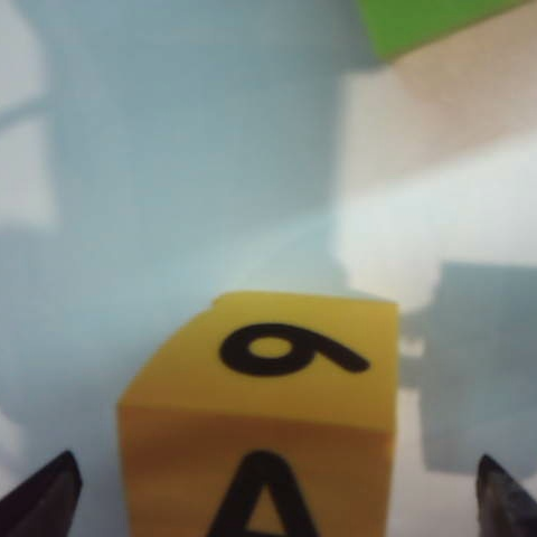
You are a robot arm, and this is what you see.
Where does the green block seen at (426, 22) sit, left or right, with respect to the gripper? right
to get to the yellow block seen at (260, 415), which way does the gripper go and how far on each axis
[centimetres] left by 0.1 / up by 1.7 / back by 0.2
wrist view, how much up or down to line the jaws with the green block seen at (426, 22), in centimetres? up by 7.5
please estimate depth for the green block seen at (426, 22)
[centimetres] 6.1
